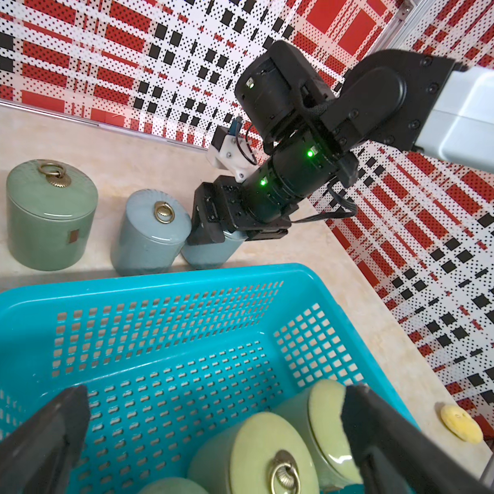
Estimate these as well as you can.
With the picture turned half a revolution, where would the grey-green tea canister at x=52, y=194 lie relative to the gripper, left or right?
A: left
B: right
B
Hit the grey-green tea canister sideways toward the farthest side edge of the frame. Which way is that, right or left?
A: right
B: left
A
